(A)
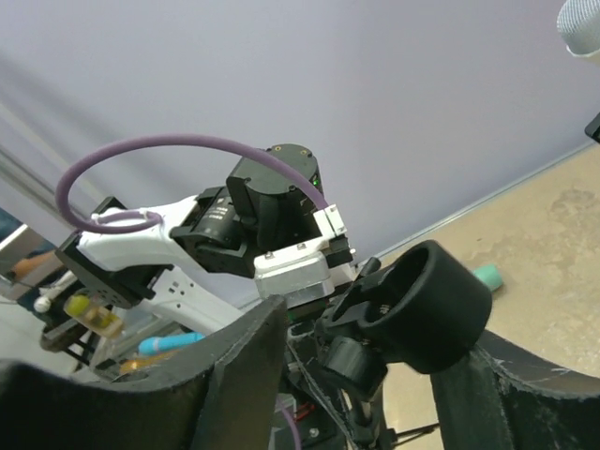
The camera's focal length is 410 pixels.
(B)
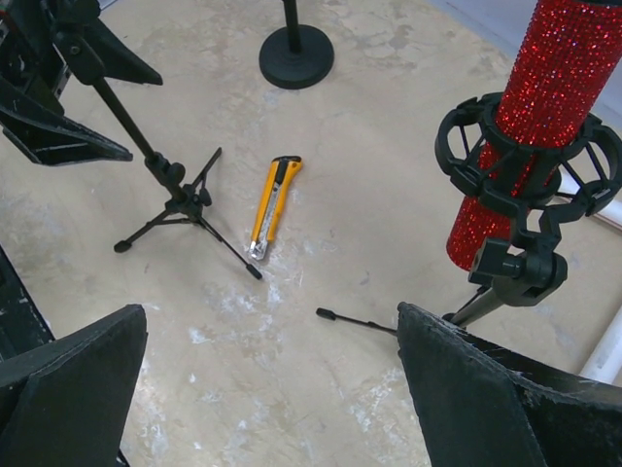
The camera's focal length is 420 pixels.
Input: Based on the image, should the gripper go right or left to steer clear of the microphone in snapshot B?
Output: left
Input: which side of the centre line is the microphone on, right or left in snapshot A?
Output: right
